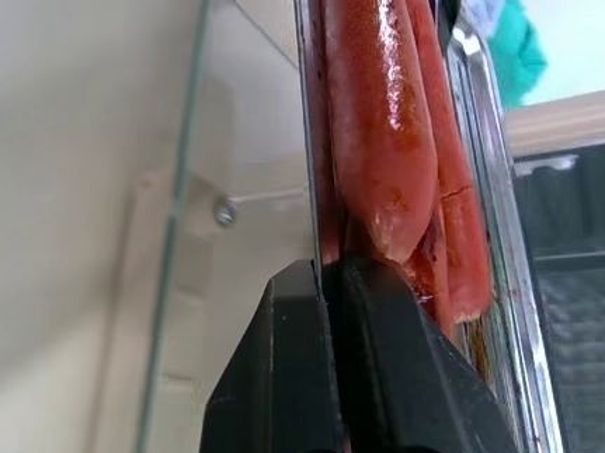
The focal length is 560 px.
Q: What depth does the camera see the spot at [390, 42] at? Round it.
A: 0.09m
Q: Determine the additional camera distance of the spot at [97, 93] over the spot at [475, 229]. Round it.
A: 0.09m
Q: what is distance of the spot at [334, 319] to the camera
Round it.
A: 0.08m
